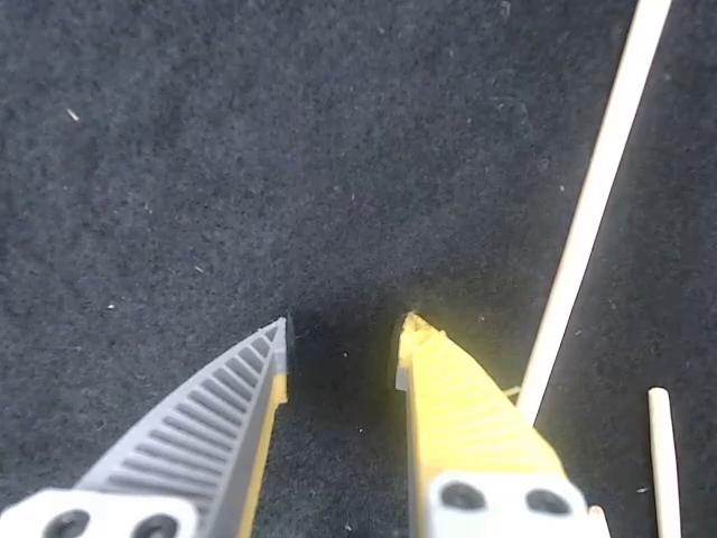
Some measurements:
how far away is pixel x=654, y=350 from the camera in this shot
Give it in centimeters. Approximately 13.2 centimeters.
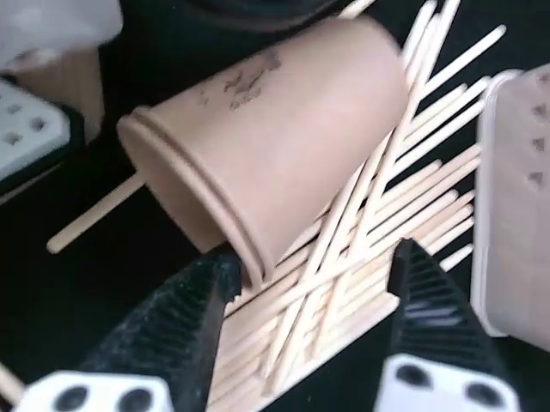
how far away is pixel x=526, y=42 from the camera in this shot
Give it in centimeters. Approximately 21.9 centimeters.
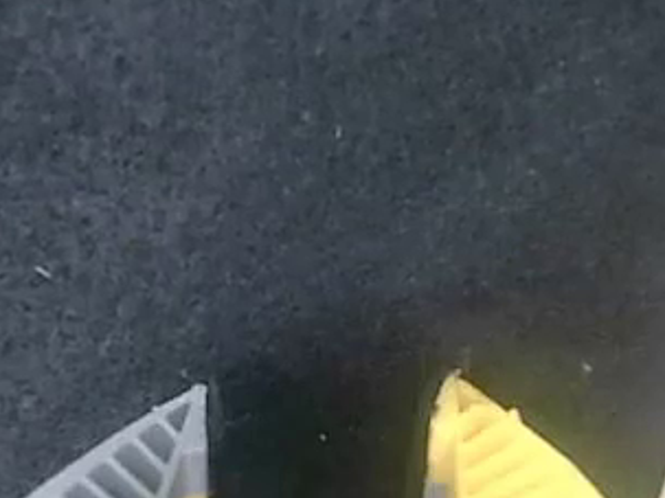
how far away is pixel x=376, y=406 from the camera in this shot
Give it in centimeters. Approximately 13.1 centimeters.
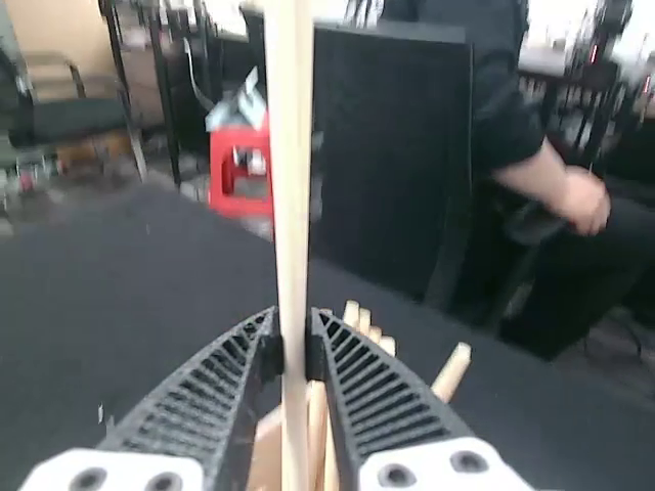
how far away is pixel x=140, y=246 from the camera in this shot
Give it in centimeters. Approximately 51.2 centimeters.
